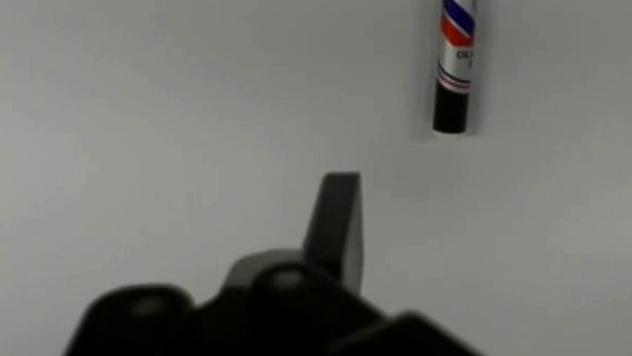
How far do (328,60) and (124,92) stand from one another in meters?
0.095

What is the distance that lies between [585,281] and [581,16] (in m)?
0.132

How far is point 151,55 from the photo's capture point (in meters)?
0.370

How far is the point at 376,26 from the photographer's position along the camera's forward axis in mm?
352

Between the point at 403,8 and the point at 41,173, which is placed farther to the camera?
the point at 41,173

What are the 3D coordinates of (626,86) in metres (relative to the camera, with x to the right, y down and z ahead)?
(0.143, -0.041, 0.347)

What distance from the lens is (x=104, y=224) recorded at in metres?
0.403

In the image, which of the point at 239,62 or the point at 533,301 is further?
the point at 533,301

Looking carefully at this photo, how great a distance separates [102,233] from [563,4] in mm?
244

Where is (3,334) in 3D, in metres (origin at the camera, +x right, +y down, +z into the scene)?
(-0.153, 0.077, 0.430)

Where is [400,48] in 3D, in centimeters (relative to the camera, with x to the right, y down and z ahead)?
(3.8, -5.9, 35.4)

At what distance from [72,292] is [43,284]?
0.57 inches

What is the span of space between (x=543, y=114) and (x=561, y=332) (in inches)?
4.53

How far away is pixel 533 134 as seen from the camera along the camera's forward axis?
1.182 feet

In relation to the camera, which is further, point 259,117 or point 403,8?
point 259,117

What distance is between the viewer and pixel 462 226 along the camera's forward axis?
1.248 ft

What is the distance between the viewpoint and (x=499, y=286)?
38.9cm

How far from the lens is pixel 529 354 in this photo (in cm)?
40.0

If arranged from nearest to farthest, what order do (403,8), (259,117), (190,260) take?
1. (403,8)
2. (259,117)
3. (190,260)

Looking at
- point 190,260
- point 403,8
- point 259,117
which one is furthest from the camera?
point 190,260

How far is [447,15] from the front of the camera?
1.103 ft

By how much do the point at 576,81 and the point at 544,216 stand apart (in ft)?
0.223

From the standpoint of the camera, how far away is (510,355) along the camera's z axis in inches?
15.80
